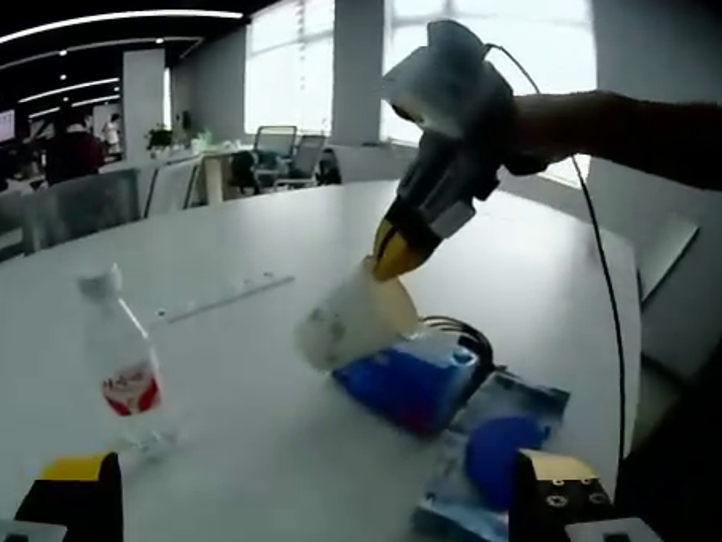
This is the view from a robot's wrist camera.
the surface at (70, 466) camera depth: 59 millimetres
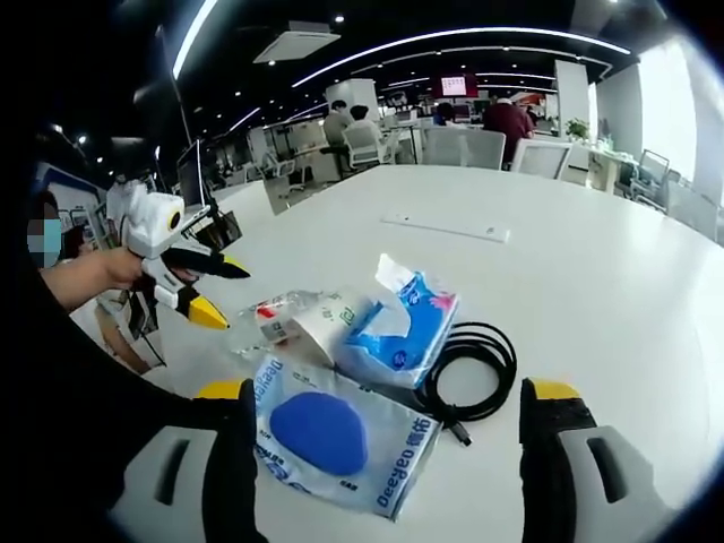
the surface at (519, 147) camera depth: 846 millimetres
